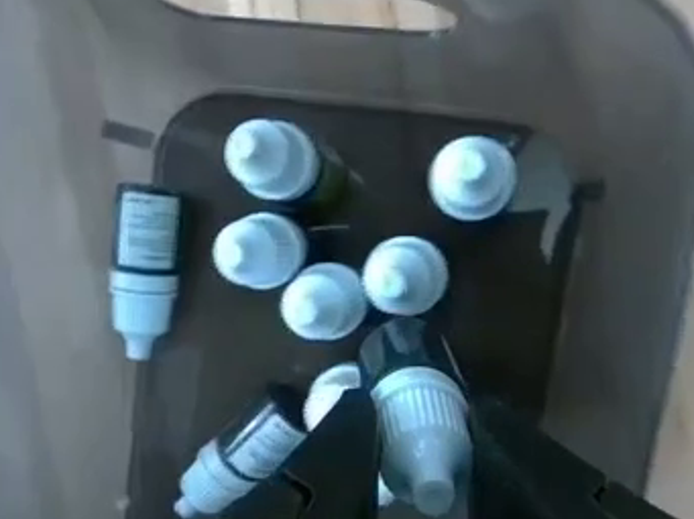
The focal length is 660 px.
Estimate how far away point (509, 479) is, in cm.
7.7
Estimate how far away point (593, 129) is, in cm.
16.9
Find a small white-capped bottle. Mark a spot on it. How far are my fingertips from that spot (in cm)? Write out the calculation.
Where the fingertips would meet: pixel (438, 431), depth ≈ 11.0 cm
Small white-capped bottle: pixel (261, 247), depth ≈ 15.8 cm
Ahead = object depth - fingertip depth = 15.8 - 11.0 = 4.8 cm
Right of the fingertips ≈ -3.8 cm
Down from the fingertips ≈ -3.6 cm
Distance = √(ahead² + right² + down²) = √(4.8² + (-3.8)² + (-3.6)²) = 7.1 cm
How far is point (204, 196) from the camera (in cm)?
19.2
